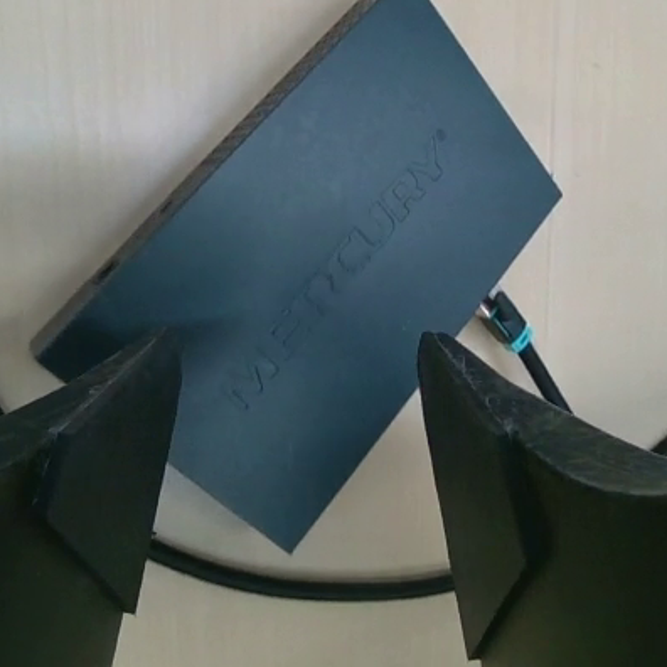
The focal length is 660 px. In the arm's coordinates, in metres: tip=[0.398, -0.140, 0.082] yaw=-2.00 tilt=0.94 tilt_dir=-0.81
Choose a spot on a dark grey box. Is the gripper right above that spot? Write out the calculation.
Dark grey box: at (351, 221)
Where the gripper would land: (233, 323)
Gap right in the picture ≈ 0.038 m
Gap up in the picture ≈ 0.030 m
Picture right, in the arm's axes = (cos(yaw), sin(yaw)) = (cos(-2.00), sin(-2.00)) = (-0.416, -0.909)
Picture up, in the arm's axes = (-sin(yaw), cos(yaw)) = (0.909, -0.416)
Move = gap right · picture right + gap up · picture up = 0.038 · (-0.416, -0.909) + 0.030 · (0.909, -0.416) = (0.011, -0.047) m
Target = tip + move = (0.398, -0.140) + (0.011, -0.047) = (0.409, -0.187) m
Distance to move = √(0.011² + (-0.047)²) = 0.048 m
Lined up (within 0.02 m)? 0.048 ≥ 0.02, so no
